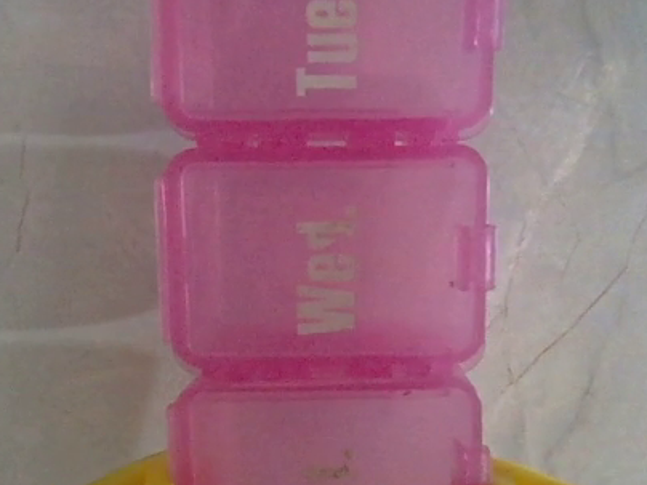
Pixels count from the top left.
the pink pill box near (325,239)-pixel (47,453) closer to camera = pink pill box near (325,239)
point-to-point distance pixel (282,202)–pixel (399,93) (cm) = 2
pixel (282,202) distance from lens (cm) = 8
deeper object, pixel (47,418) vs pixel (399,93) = pixel (47,418)
